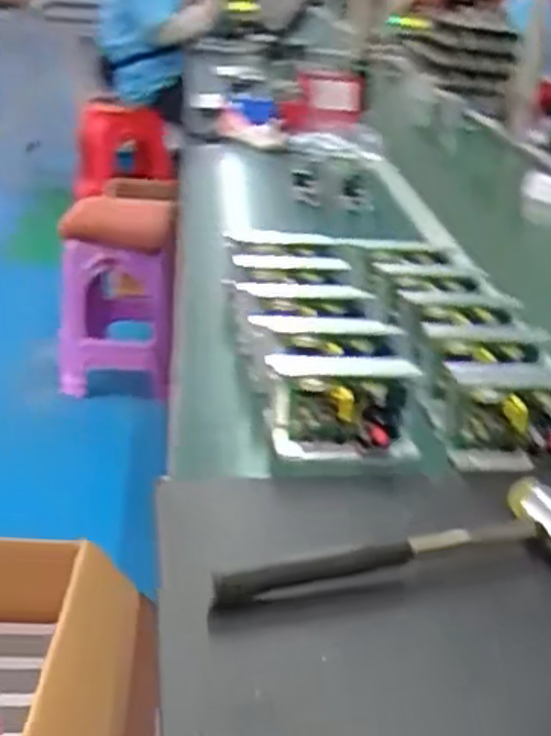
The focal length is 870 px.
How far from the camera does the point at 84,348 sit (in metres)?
2.448

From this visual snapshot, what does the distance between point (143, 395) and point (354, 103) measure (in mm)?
1010

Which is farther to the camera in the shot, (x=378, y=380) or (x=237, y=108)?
(x=237, y=108)

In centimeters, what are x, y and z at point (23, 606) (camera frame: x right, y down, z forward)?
(-25.3, 24.1, 87.6)

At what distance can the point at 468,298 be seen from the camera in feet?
3.261

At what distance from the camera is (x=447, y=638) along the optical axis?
0.573 meters

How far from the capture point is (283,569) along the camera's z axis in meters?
0.591

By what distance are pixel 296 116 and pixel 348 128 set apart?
0.420ft

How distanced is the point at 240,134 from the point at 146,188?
0.791 meters

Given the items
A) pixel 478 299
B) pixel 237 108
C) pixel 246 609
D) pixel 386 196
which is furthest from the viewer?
pixel 237 108

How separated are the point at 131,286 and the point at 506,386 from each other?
1819 millimetres

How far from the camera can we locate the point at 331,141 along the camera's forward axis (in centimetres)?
207.6

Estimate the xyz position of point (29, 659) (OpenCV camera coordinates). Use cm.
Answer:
(-24.5, 29.0, 85.8)

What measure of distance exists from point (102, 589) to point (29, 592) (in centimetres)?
7.2

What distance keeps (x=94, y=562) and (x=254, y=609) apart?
1.097 feet

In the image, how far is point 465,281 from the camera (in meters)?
1.055

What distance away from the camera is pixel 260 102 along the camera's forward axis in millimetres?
2202

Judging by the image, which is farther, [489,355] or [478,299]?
[478,299]

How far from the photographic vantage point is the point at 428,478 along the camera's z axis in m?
0.755

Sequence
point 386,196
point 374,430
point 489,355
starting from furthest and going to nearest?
point 386,196, point 489,355, point 374,430

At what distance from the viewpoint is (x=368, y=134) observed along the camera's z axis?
7.041 ft

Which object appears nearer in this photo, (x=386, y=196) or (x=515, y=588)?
(x=515, y=588)

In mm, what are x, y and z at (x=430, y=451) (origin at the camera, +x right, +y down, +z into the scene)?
(146, 78, 807)
